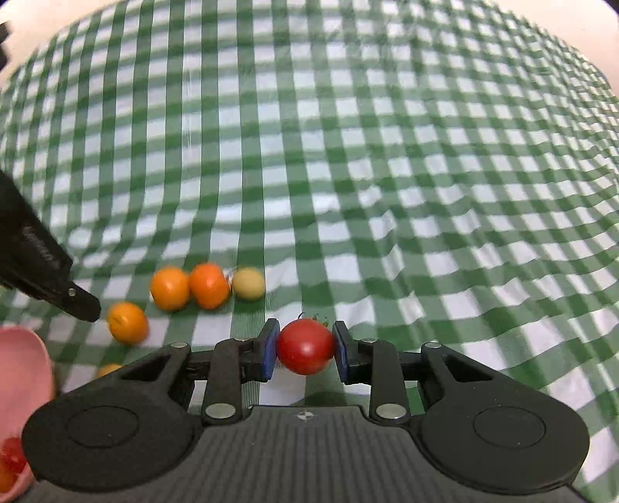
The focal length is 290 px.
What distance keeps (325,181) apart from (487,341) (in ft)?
0.910

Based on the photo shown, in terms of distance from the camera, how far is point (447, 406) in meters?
0.054

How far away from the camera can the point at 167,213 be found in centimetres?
35.7

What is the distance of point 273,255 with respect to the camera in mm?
288

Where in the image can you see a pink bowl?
[23,367]

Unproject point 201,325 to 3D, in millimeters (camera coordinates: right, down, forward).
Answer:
(-87, 54, 222)

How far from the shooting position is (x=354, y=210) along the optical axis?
0.341m

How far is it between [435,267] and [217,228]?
0.243 m

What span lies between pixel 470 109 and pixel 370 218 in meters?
0.302

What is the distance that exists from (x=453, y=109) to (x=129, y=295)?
534mm

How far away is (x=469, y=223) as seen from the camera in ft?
1.001

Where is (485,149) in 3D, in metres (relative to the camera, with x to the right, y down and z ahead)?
(0.282, -0.174, 0.372)

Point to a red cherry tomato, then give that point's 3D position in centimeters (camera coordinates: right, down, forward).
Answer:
(305, 345), at (-0.1, 3.7, 12.0)

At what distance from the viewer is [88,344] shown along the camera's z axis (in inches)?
7.96

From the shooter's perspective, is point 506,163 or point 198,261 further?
point 506,163

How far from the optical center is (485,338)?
0.192 metres

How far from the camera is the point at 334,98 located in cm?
40.2

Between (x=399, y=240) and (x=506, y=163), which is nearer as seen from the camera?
(x=399, y=240)
